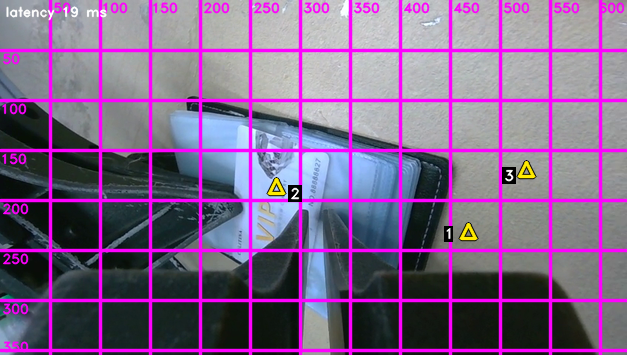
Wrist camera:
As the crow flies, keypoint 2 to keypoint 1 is 9.2 centimeters.
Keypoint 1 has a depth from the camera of 12.8 centimeters.
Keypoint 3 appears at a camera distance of 11.0 centimeters.
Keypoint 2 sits 16.6 centimeters from the camera.
